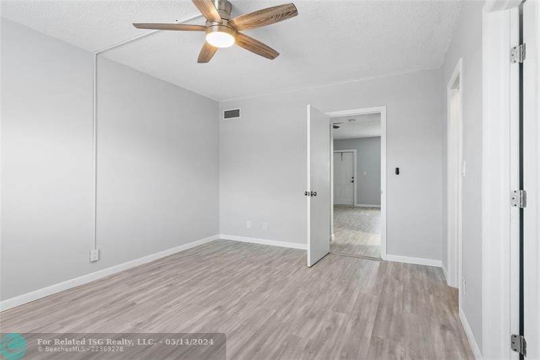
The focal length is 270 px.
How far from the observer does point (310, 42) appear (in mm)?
2803

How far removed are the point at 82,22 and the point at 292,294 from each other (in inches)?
127

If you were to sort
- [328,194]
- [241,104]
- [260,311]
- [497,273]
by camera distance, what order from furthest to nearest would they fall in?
[241,104] > [328,194] > [260,311] > [497,273]

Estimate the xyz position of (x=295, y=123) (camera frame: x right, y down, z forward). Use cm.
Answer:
(42, -92, 439)

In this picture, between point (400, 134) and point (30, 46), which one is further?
point (400, 134)

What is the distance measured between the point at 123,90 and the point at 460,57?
361cm

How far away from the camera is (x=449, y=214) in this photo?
2.87 meters

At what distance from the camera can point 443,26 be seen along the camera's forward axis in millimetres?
2461

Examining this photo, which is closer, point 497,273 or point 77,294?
point 497,273

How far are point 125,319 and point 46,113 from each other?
209cm

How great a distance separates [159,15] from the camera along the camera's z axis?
2.33m

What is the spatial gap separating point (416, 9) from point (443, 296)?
2.60 metres

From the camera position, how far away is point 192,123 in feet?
14.5

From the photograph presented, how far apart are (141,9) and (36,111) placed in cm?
142

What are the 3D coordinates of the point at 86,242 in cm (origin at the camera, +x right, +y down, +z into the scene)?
(-203, 69, 295)

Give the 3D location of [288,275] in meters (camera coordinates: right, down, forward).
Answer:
(0.22, 1.13, 3.15)

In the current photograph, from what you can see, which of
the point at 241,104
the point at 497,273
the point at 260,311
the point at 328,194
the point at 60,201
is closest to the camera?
the point at 497,273

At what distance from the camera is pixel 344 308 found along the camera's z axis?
7.73 feet

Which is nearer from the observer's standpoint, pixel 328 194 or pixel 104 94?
pixel 104 94

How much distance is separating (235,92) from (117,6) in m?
2.39

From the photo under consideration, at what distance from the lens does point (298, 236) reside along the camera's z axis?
4371 millimetres

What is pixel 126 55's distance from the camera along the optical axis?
10.1 ft

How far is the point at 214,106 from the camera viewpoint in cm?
492
